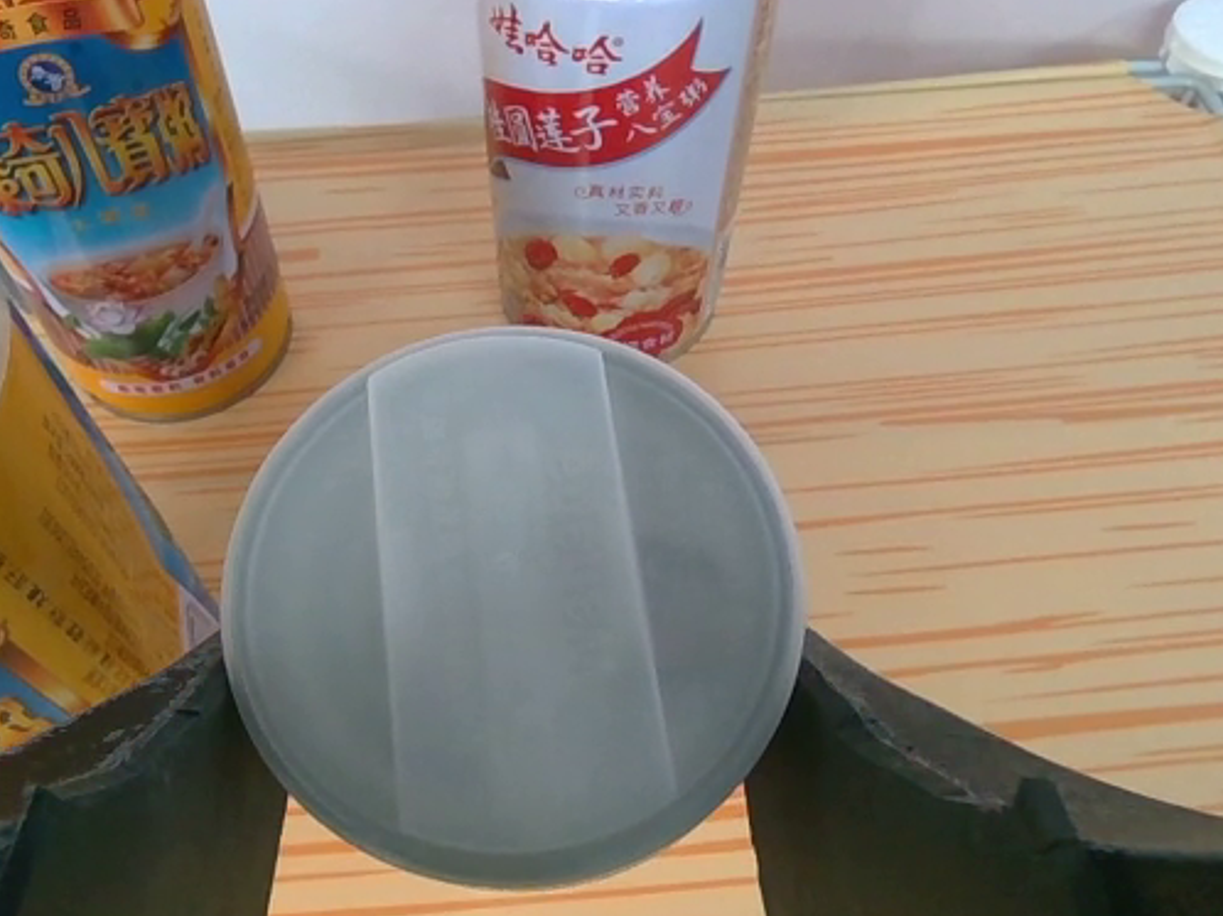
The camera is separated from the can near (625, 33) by 7.2 inches.
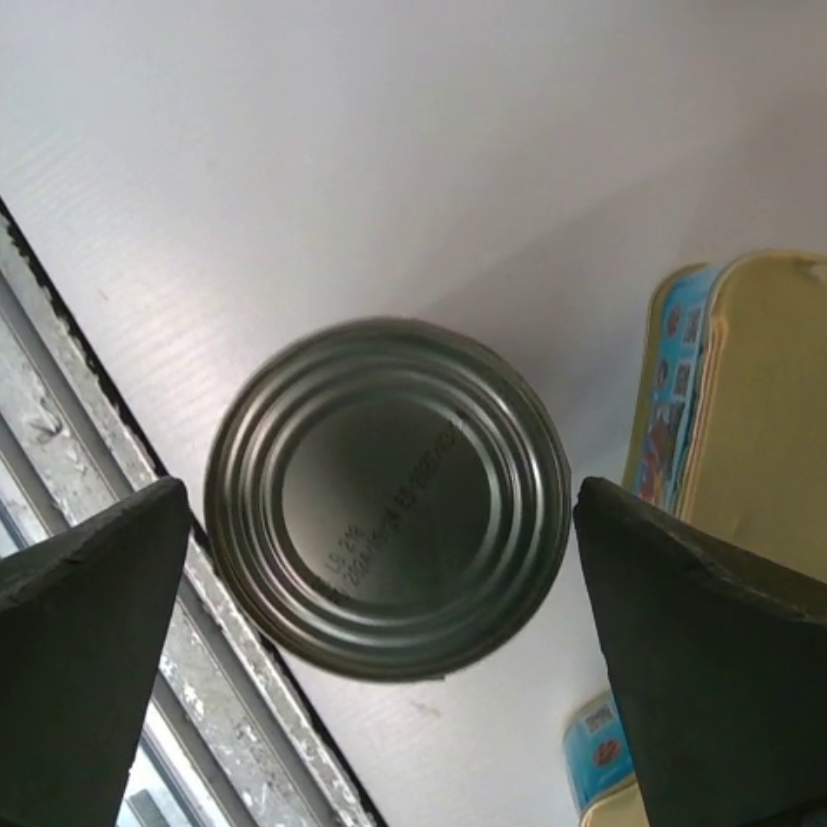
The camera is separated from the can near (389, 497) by 5.3 inches.
